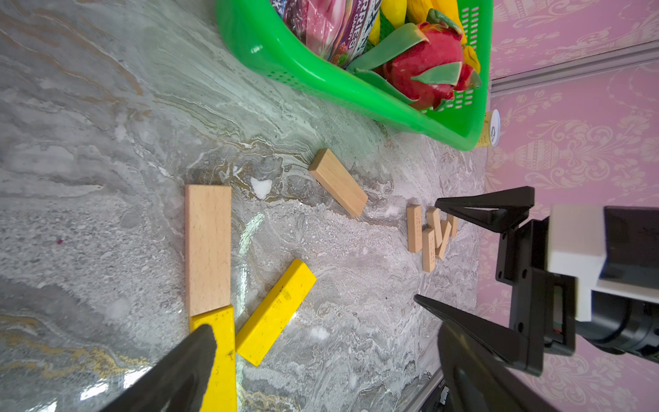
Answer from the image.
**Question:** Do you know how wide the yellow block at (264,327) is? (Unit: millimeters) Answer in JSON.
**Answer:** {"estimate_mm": 32}

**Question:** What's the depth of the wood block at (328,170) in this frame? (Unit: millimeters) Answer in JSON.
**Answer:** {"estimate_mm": 248}

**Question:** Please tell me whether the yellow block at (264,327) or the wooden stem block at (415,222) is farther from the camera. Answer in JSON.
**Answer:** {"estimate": "wooden stem block"}

